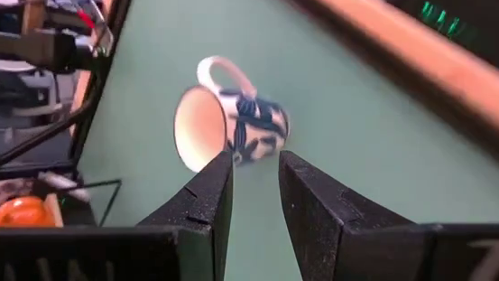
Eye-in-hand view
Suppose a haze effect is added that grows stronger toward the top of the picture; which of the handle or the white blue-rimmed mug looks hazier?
the handle
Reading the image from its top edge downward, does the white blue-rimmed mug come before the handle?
no
